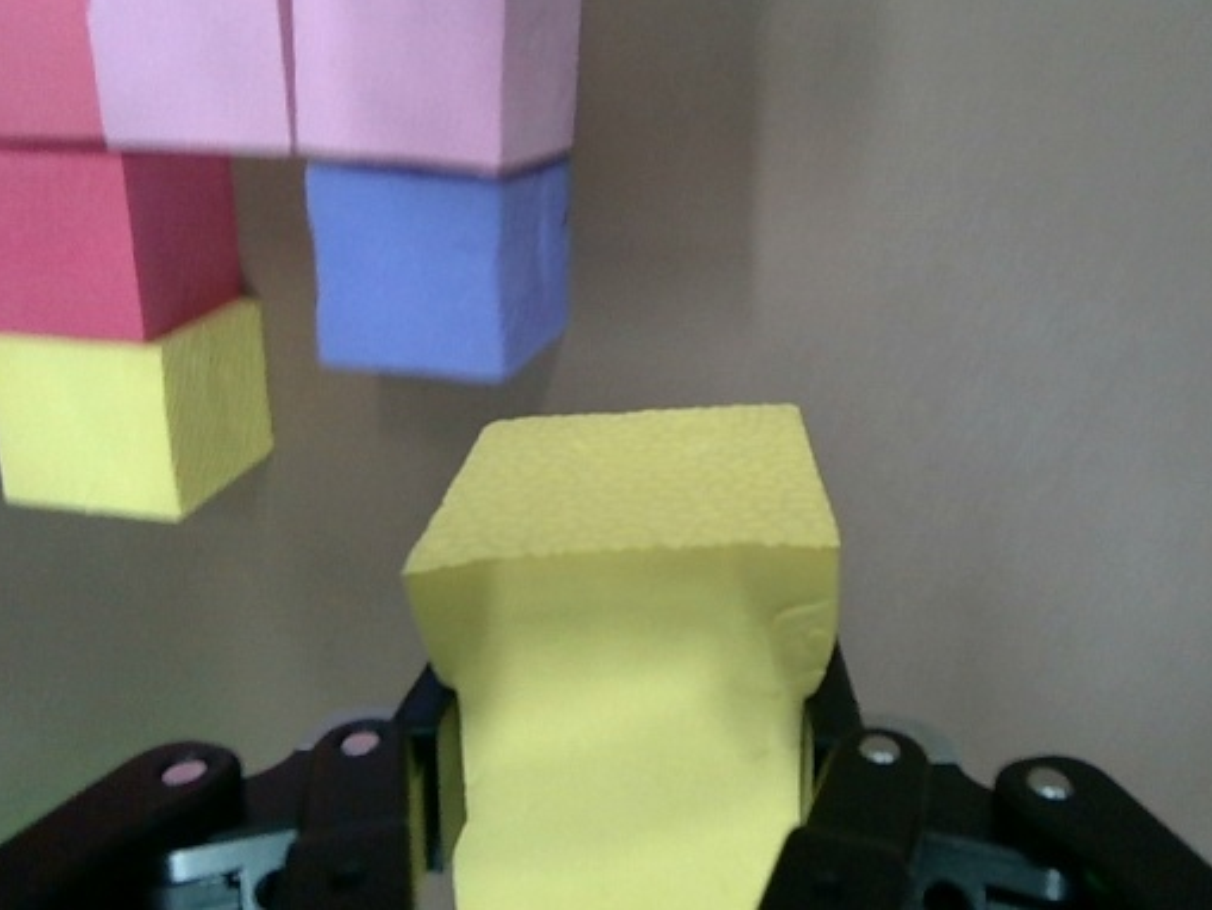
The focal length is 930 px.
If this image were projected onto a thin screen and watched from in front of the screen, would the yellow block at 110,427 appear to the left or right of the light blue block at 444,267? left
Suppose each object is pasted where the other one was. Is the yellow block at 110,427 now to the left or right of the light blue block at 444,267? right
